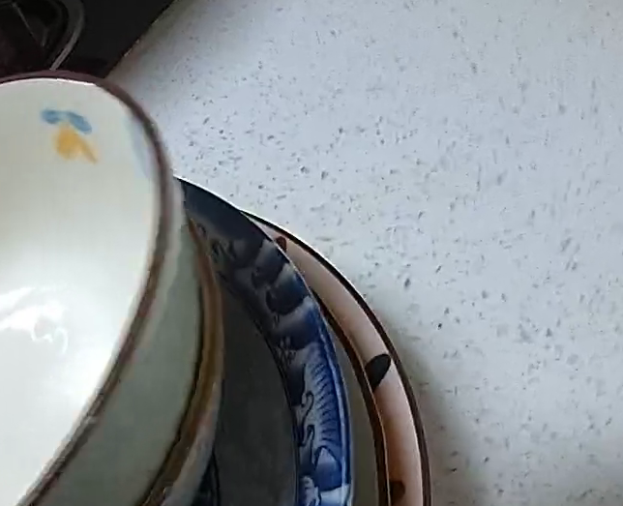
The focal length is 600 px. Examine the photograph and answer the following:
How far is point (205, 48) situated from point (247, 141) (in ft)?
0.306

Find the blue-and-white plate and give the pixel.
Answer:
(318, 445)

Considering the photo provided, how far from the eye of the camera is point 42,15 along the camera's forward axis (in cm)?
39.6

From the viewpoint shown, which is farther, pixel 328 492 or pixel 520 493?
pixel 520 493

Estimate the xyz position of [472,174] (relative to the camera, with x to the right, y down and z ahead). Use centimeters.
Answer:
(6.7, -3.4, 24.5)

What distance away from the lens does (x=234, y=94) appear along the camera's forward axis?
0.299 metres

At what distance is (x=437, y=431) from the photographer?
0.182 metres

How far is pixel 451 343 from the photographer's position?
20.1 centimetres

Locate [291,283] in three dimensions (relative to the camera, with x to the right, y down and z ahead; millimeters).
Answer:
(-4, 6, 126)

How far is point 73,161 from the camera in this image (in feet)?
0.420

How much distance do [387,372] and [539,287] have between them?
8.9 centimetres

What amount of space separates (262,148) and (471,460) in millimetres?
163

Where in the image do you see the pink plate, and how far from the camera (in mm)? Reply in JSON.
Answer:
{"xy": [399, 445], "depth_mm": 141}

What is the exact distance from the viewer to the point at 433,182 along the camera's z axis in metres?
0.245

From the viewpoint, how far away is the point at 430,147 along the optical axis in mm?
257

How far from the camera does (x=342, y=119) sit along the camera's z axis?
275 mm

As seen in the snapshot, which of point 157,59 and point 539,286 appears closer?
point 539,286

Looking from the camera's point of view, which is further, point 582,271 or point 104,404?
point 582,271
